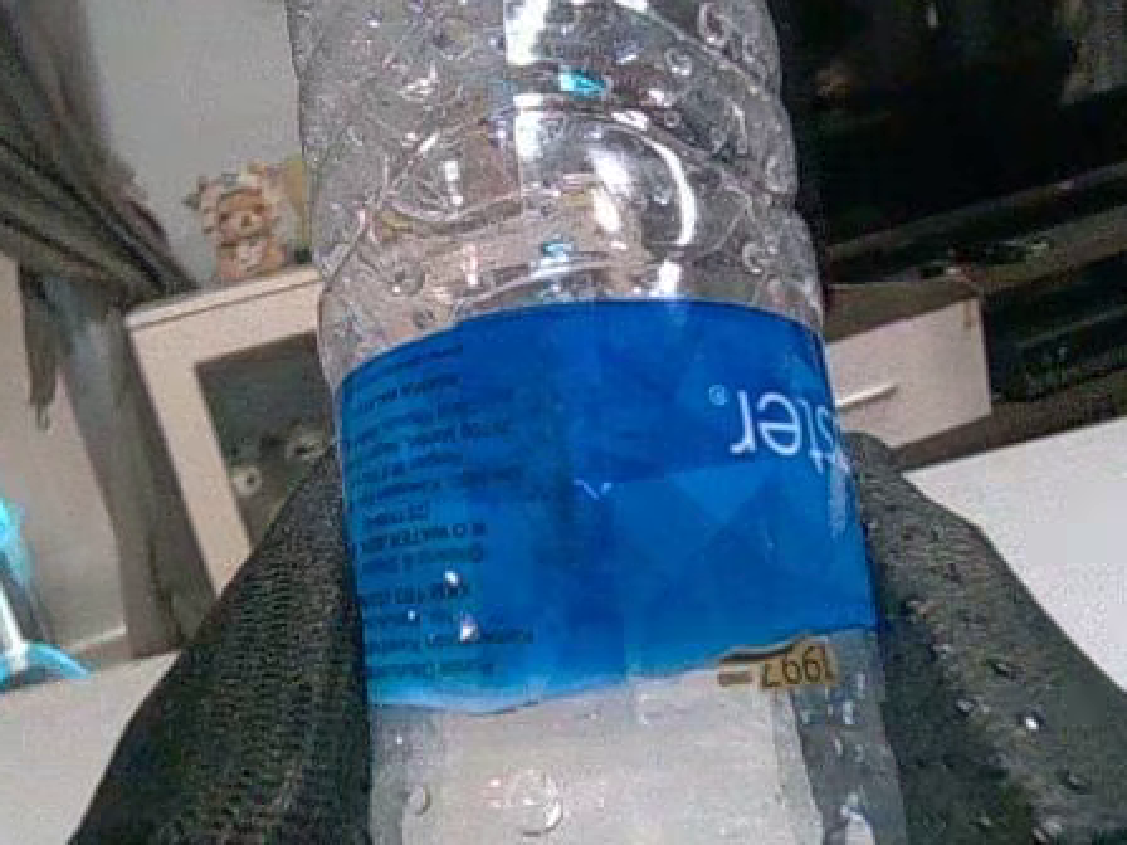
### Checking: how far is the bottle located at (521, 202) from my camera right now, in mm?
77

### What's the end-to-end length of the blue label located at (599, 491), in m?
0.04

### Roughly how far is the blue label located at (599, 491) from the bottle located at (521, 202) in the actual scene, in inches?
1

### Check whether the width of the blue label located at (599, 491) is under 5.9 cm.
Yes

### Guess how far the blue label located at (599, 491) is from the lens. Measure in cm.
7

